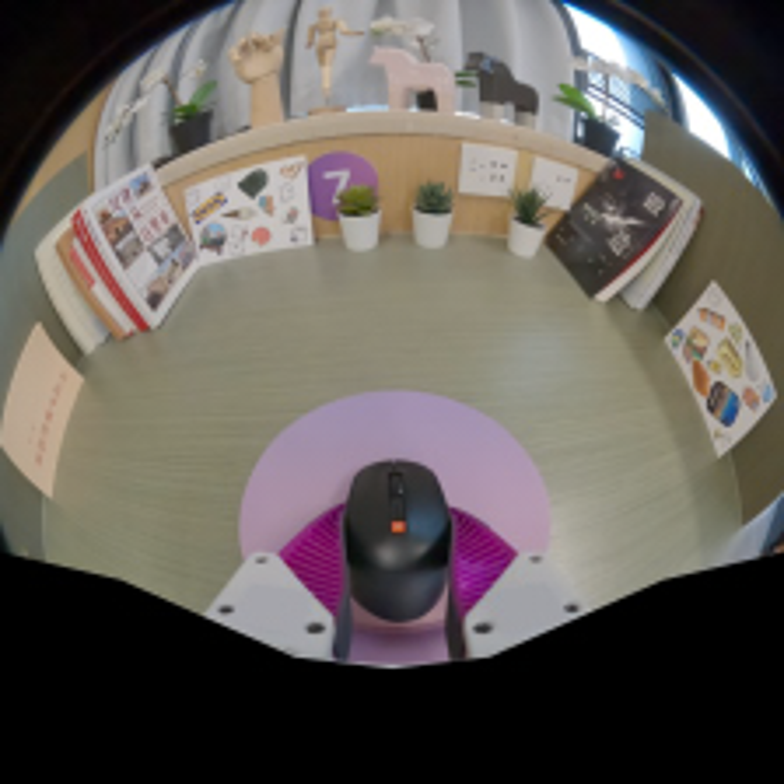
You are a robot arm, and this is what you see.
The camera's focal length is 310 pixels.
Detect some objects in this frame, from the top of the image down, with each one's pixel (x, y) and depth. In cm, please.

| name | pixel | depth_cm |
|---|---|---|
| round purple mouse pad | [337, 169] | 35.2 |
| small potted succulent | [530, 204] | 35.8 |
| small potted succulent | [358, 208] | 36.9 |
| white sticker sheet | [257, 208] | 37.2 |
| small potted succulent | [432, 222] | 37.8 |
| round purple mouse pad | [306, 470] | 21.9 |

